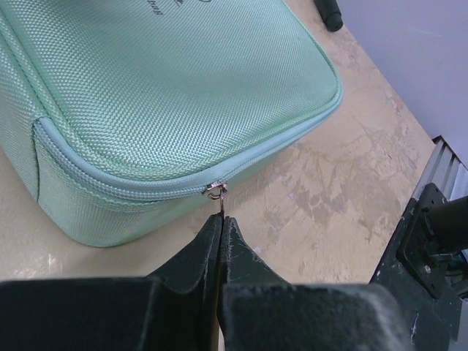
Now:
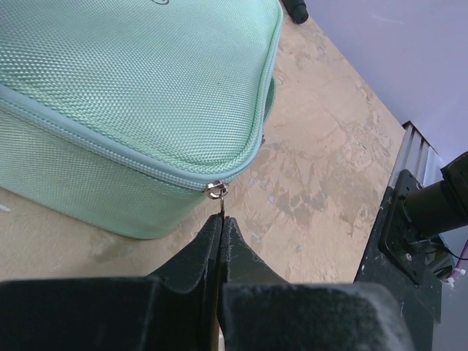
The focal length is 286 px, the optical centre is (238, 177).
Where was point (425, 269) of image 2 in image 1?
[445, 284]
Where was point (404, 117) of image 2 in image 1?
[435, 131]
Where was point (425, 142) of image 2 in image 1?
[455, 159]
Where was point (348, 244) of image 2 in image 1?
[365, 249]
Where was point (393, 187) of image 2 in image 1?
[416, 199]
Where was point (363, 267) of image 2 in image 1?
[378, 273]
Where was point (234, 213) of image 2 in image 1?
[253, 204]
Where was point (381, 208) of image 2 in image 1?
[402, 218]
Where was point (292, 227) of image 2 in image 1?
[309, 224]
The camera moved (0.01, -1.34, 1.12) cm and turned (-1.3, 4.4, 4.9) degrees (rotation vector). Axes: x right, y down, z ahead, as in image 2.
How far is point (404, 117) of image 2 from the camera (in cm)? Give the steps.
Match in image 1: (435, 131)
Lens distortion: small
With the camera's turn undone = (435, 131) rotated by (1.3, -4.4, -4.9) degrees = (400, 112)
Parallax in y = 112 - 117 = -5 px, too small to triangulate
Estimated depth ≈ 60.9 cm
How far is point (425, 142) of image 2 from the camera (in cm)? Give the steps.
Match in image 1: (455, 159)
Lens distortion: small
With the camera's turn undone = (455, 159) rotated by (1.3, -4.4, -4.9) degrees = (420, 137)
Parallax in x = 420 - 425 = -5 px, too small to triangulate
Estimated depth ≈ 60.5 cm
